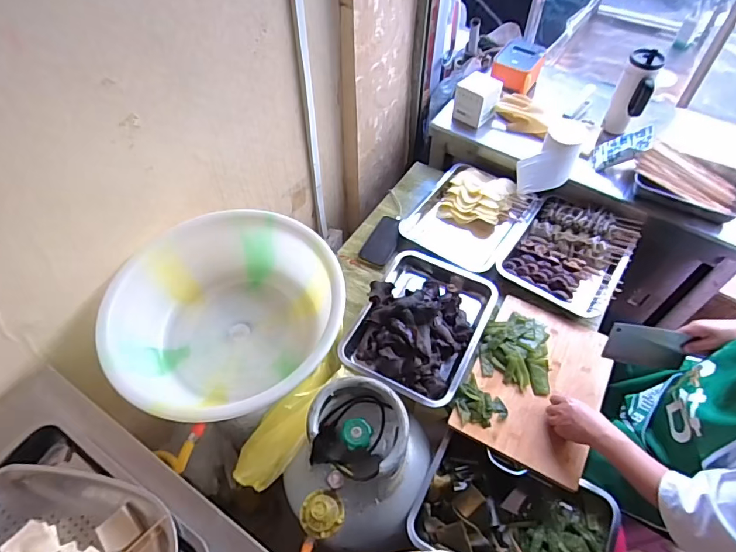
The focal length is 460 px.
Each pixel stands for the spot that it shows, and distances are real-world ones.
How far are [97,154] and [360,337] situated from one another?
24.48 inches

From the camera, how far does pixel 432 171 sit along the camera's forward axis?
1.456 meters

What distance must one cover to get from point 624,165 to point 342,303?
97.9 cm

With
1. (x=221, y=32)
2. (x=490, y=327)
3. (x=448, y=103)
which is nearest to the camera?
(x=221, y=32)

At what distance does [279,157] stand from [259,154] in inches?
2.85

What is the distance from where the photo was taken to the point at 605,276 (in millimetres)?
1217

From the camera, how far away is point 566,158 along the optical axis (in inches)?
47.69

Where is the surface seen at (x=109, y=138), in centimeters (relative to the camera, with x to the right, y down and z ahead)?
(-40.7, -21.6, 72.6)

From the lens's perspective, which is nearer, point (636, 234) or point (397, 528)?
point (397, 528)

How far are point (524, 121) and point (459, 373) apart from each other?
2.669 ft

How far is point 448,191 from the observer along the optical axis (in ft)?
4.360

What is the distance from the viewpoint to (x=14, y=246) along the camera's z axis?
0.696 m

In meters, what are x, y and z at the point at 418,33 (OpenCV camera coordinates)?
(0.140, -0.673, 1.279)

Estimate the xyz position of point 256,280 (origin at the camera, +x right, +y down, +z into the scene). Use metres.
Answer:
(-0.244, 0.011, 1.009)

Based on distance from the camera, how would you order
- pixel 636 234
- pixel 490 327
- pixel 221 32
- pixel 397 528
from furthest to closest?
pixel 636 234 > pixel 490 327 > pixel 397 528 > pixel 221 32

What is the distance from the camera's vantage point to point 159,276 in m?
0.905

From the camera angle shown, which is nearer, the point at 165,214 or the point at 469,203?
the point at 165,214

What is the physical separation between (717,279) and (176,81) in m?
1.381

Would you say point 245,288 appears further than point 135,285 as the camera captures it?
Yes

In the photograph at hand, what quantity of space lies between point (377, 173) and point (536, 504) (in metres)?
1.054

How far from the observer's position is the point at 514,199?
136.7 centimetres

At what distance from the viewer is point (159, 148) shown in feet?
2.686

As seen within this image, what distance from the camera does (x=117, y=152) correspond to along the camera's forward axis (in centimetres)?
75.0
